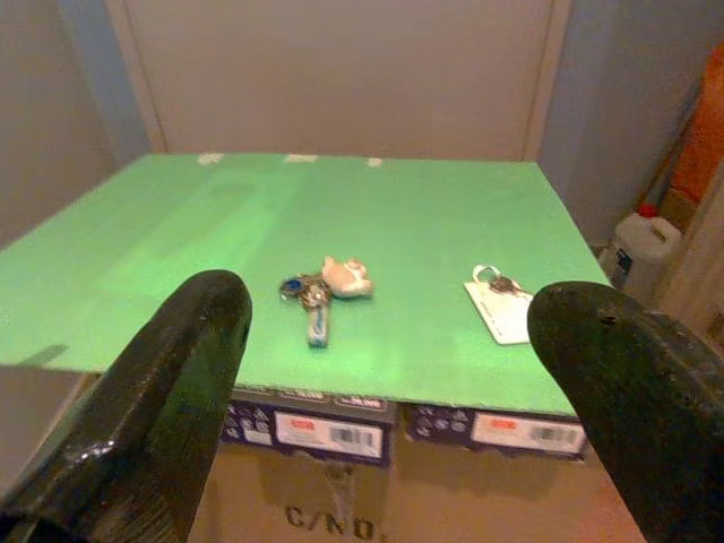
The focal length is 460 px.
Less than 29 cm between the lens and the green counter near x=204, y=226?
nope
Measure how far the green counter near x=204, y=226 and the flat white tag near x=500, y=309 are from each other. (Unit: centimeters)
35.4
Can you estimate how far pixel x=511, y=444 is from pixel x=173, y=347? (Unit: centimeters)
29.2
